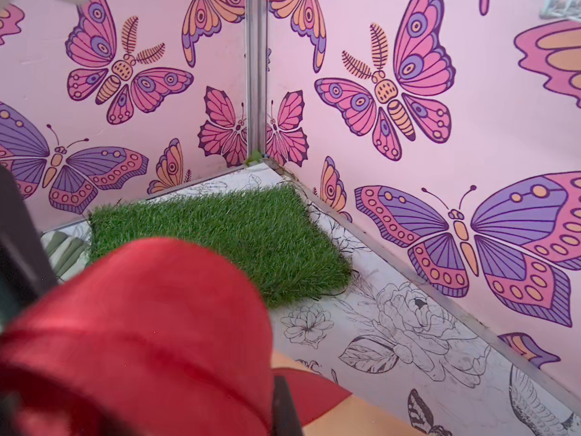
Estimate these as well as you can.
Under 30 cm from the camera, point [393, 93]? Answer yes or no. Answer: no
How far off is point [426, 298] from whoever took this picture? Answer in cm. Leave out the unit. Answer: 45.1
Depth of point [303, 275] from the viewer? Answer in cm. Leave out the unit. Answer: 41.4
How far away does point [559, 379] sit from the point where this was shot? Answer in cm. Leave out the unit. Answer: 39.1
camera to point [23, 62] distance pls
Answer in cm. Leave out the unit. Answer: 43.8
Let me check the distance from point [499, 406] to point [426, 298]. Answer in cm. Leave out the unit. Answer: 13.3
